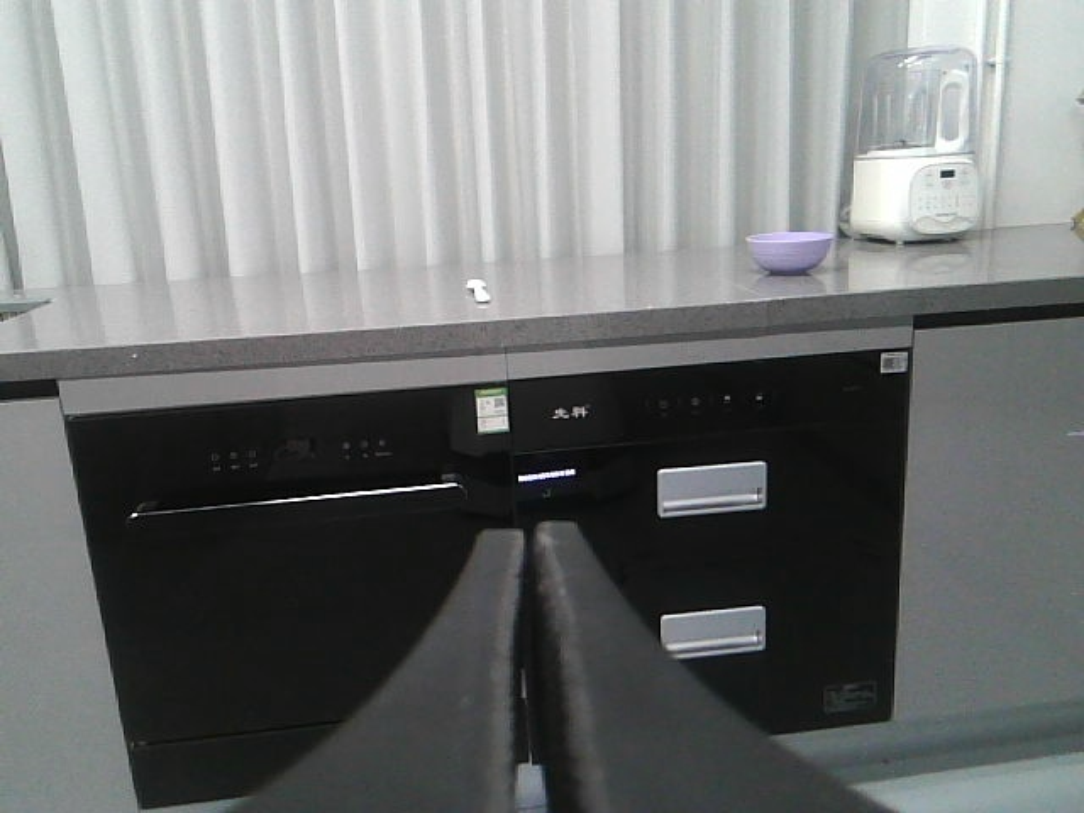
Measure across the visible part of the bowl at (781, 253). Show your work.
Physical span ≈ 11.8 cm
Opposite edges: (751, 253), (827, 253)
Apparent span = 827 - 751 = 76 px
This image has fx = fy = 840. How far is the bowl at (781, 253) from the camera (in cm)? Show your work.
Distance = focal length × physical span / apparent span = 840 × 11.8 / 76 = 130.4 cm
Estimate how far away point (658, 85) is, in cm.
173.9
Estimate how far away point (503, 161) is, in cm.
174.9
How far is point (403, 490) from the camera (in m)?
1.154
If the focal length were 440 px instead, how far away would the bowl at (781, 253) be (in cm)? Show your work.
Distance = focal length × physical span / apparent span = 440 × 11.8 / 76 = 68.3 cm
